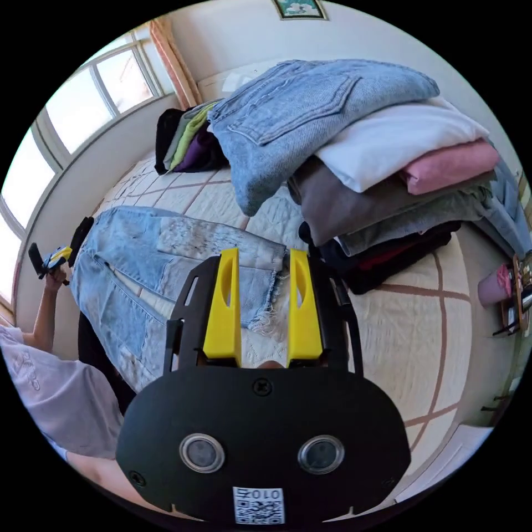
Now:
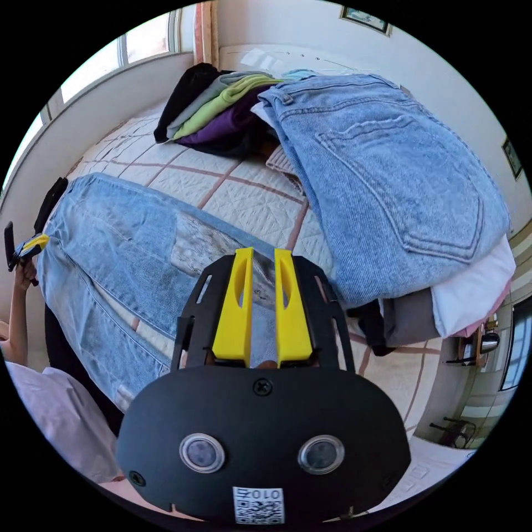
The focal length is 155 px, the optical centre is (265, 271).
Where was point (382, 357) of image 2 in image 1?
[367, 299]
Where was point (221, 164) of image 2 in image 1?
[204, 176]
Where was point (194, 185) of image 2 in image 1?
[185, 196]
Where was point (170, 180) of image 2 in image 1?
[169, 197]
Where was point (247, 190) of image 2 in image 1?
[220, 187]
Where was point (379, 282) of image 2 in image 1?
[249, 175]
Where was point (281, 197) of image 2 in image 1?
hidden
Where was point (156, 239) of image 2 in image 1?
[158, 233]
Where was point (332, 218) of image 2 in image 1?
[231, 163]
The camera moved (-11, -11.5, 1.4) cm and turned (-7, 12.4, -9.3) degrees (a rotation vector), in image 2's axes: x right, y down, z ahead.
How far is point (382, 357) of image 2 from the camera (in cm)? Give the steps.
In image 1: (367, 299)
Lens distortion: too large to triangulate
Depth ≈ 19.5 cm
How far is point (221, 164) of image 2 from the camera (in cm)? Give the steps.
In image 1: (204, 176)
Lens distortion: too large to triangulate
Depth ≈ 30.0 cm
